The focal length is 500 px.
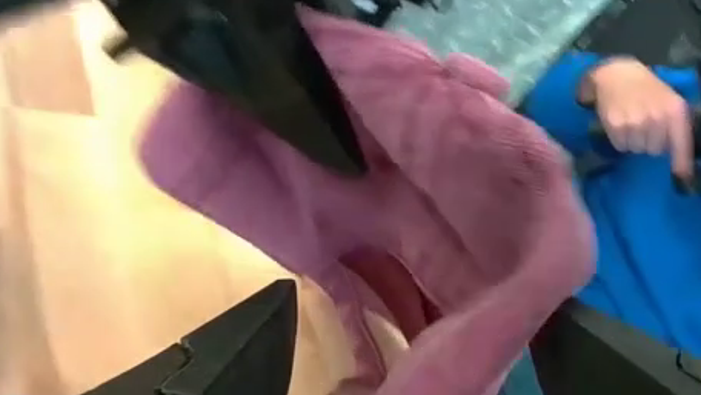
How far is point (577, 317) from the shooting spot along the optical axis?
85mm

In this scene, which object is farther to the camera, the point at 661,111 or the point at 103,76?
the point at 661,111

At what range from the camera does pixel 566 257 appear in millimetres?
93

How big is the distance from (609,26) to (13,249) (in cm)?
217.3

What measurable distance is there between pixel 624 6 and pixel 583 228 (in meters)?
2.18

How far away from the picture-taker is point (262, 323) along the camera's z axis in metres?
0.08

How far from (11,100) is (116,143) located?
0.05 meters

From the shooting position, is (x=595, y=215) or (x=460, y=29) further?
(x=460, y=29)

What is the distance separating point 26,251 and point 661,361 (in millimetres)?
240

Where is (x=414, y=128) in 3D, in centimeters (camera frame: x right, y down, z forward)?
(1.6, -1.7, 12.4)

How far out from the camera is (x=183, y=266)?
0.840 feet

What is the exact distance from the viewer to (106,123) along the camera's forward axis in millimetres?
289

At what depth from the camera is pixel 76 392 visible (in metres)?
0.20

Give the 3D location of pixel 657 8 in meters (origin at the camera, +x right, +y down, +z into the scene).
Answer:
(1.133, -0.698, 1.797)

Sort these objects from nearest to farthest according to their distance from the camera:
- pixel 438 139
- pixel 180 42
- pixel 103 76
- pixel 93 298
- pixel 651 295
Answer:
pixel 438 139 → pixel 180 42 → pixel 93 298 → pixel 103 76 → pixel 651 295

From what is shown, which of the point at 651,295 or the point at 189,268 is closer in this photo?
the point at 189,268

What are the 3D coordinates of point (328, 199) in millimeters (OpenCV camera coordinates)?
(-7, 1, 170)

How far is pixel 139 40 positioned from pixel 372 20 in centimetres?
60.1

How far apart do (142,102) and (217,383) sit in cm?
28.7

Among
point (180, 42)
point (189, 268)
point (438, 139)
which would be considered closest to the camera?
point (438, 139)

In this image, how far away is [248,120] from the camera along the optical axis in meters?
0.17

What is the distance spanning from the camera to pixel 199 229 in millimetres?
276

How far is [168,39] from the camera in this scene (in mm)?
140
